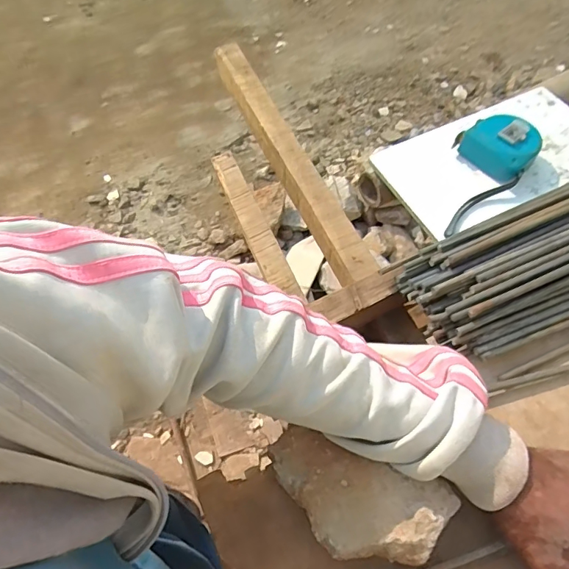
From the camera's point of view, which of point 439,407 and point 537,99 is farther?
point 537,99

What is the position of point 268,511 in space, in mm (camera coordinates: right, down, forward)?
(-13, 185, 373)

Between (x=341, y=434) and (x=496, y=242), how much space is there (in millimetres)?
262

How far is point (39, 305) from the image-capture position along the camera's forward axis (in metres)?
0.20

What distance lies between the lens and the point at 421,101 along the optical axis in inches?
86.75

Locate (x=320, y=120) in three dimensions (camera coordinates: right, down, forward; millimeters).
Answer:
(169, -773, 2164)

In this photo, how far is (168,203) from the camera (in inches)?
73.64

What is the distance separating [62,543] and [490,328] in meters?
0.37

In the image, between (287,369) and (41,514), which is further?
(287,369)

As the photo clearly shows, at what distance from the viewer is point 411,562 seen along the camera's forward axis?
328 millimetres

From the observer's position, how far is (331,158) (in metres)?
2.03

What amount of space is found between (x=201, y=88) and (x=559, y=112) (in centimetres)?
200.5

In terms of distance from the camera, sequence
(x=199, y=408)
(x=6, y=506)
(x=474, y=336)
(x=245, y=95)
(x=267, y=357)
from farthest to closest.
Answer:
(x=199, y=408) → (x=245, y=95) → (x=474, y=336) → (x=267, y=357) → (x=6, y=506)

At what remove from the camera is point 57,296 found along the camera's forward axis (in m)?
0.20

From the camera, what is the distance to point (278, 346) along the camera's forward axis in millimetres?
298

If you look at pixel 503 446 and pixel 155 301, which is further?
pixel 503 446

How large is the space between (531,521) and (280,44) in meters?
2.69

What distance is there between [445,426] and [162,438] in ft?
4.10

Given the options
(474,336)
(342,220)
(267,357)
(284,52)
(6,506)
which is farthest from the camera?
(284,52)

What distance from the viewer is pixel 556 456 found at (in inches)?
13.65

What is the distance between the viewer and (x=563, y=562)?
1.010 feet

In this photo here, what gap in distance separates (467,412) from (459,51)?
2650 mm

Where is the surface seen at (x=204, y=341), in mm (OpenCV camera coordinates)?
(-48, 34, 273)
